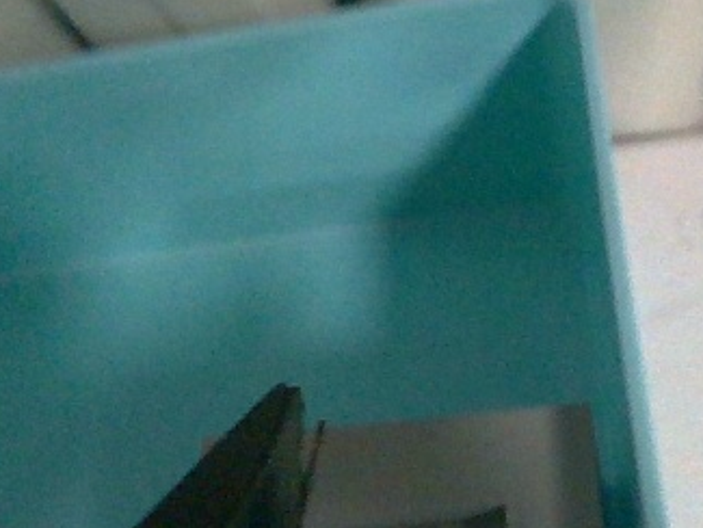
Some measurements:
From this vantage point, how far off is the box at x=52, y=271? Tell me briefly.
The box at x=52, y=271 sits about 33.8 cm away.
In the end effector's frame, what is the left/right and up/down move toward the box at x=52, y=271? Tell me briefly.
Shift 17.3 cm to the left and 12.4 cm down.
